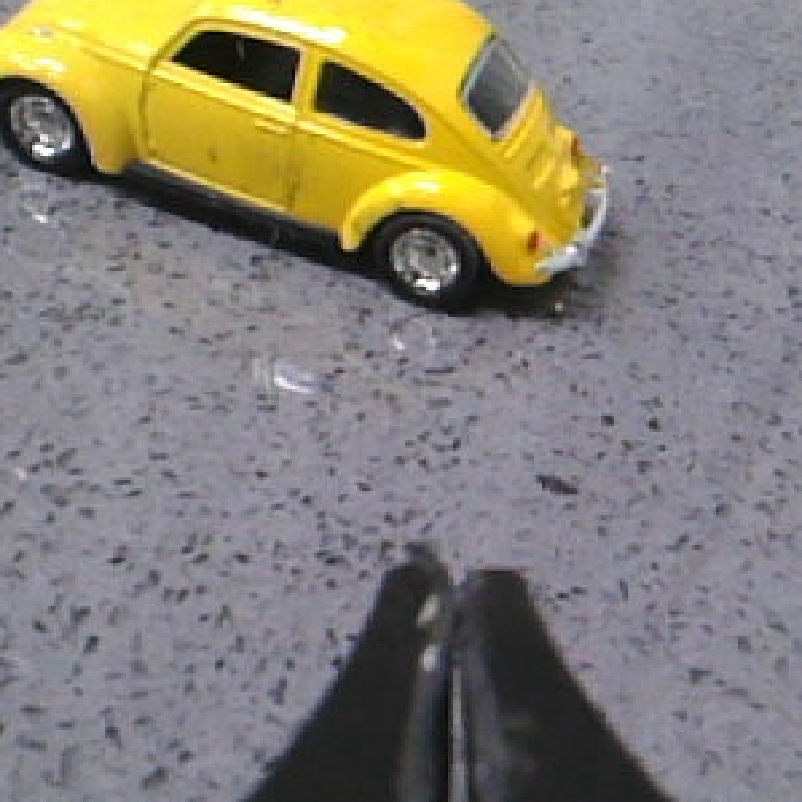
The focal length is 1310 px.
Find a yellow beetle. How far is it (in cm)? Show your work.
Location: (320, 87)
Opposite edges: (31, 1), (605, 204)
Apparent size = √((605 - 31)² + (204 - 1)²) = 609 px
True size ≈ 10.4 cm
Distance = focal length · true size / apparent size = 1310 · 10.4 / 609 = 22.4 cm
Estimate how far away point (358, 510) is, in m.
0.18
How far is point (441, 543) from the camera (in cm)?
17.8
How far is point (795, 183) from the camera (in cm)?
27.8
